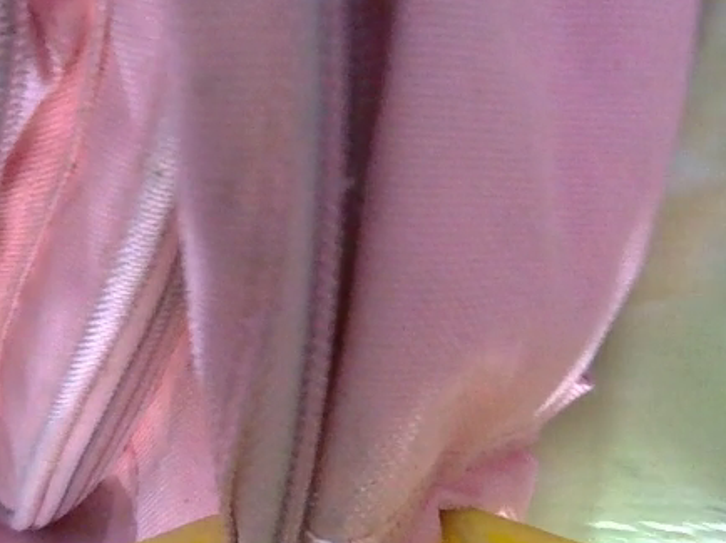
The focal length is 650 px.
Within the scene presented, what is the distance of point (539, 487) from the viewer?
0.11 meters

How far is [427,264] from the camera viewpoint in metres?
0.08

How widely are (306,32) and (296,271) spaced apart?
26 mm

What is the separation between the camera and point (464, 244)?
0.259ft

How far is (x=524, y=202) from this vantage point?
0.268ft

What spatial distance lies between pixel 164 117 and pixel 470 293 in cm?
4.2

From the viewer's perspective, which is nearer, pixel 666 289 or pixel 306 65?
pixel 306 65

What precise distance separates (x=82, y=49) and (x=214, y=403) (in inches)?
1.97

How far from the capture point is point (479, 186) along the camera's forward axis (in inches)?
3.08

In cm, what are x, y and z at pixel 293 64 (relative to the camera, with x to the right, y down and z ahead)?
(-0.8, -2.2, 7.1)

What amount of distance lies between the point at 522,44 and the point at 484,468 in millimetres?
63

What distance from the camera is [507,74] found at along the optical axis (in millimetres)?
78

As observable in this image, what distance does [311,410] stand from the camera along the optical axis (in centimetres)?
7.9

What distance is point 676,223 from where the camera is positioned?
90mm

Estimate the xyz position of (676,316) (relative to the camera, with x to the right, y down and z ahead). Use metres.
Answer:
(0.044, 0.006, 0.093)

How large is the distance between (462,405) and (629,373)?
30mm

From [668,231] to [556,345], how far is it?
2.2 cm

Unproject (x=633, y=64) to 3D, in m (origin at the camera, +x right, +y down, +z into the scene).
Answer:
(0.036, -0.028, 0.089)

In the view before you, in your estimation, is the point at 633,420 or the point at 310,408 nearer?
the point at 310,408

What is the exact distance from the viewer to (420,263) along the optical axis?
78 millimetres
